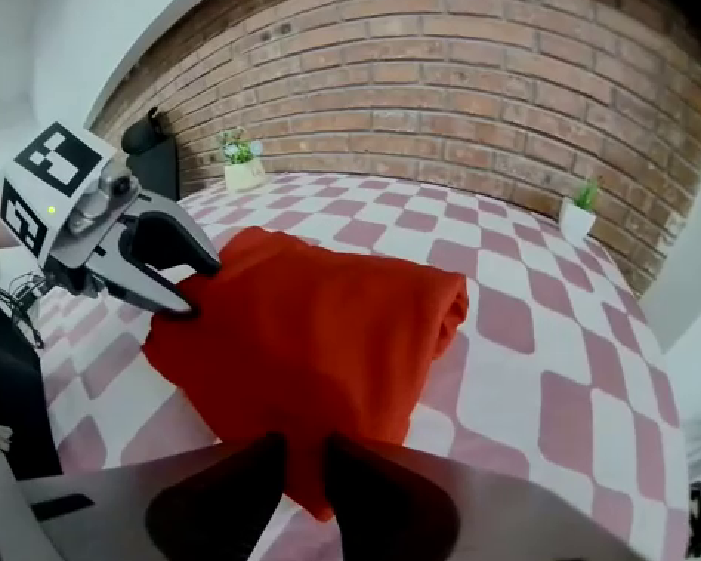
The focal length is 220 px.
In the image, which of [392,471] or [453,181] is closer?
[392,471]

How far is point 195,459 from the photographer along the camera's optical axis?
4.5 cm

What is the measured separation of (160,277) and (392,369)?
190 millimetres

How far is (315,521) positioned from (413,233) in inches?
14.32

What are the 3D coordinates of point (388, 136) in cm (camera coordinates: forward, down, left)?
(56.2, -37.5, -10.7)

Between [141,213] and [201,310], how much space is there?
10.7 centimetres

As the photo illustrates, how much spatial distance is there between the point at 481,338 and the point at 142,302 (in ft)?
0.98

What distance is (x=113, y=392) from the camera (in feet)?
0.41

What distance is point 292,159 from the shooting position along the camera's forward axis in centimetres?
70.1

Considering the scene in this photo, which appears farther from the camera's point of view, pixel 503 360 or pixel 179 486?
pixel 503 360

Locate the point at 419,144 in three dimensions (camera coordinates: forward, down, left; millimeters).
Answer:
(544, -344, -179)

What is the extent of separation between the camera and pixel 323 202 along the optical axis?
0.47m

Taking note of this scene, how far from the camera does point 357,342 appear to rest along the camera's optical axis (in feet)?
0.42

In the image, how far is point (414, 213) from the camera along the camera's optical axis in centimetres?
42.0

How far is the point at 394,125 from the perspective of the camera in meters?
0.54

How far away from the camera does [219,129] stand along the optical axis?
0.71 metres

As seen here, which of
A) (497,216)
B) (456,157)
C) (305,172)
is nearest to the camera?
(497,216)

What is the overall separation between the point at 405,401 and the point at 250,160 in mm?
702

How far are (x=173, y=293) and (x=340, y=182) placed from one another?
0.53 m

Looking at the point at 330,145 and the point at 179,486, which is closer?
the point at 179,486

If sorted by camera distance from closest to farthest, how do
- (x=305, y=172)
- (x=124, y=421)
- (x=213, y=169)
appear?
(x=124, y=421) < (x=305, y=172) < (x=213, y=169)

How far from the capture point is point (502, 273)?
281 mm

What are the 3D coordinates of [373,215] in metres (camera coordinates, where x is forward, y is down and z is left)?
(0.411, -0.118, -0.042)
